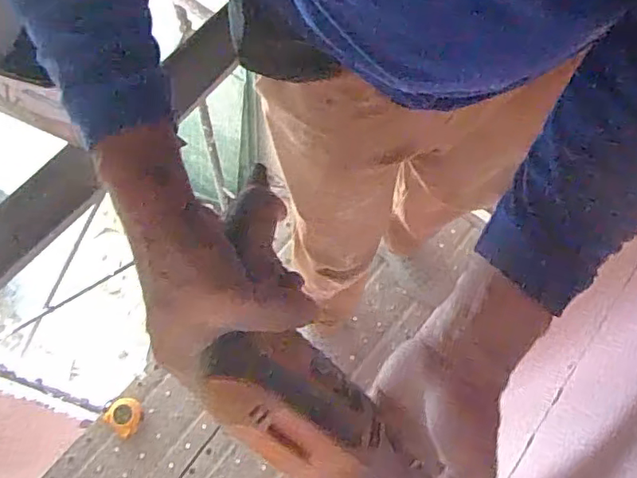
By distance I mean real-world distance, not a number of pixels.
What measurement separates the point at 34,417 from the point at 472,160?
4.115 feet

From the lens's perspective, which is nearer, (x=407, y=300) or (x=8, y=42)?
(x=8, y=42)

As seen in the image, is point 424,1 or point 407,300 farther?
point 407,300

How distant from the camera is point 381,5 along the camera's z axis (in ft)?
1.144

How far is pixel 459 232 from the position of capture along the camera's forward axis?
55.90 inches

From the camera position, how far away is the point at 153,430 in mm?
1191

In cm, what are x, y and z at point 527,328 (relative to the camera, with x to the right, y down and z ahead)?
(13.5, 5.8, 37.8)

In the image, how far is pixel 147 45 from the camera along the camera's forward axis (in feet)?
1.172

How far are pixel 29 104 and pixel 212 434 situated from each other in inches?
34.88

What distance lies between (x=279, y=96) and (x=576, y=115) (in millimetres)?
308

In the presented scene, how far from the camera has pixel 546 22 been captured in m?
0.336

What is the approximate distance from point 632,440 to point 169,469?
1.027m

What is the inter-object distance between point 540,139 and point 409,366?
0.572 feet

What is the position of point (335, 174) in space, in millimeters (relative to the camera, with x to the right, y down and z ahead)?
(20, -73, 665)

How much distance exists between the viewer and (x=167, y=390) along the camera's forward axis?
123.1 cm

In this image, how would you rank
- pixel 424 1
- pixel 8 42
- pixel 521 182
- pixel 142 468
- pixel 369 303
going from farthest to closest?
pixel 369 303 → pixel 142 468 → pixel 8 42 → pixel 521 182 → pixel 424 1

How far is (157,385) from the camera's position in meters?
1.235

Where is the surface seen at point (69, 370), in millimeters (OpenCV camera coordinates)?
(-1145, 603, 2656)

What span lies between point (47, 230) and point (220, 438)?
80.3 centimetres

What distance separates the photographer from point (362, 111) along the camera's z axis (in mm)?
573

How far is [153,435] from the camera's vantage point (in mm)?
1187

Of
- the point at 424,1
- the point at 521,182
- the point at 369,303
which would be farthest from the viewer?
the point at 369,303
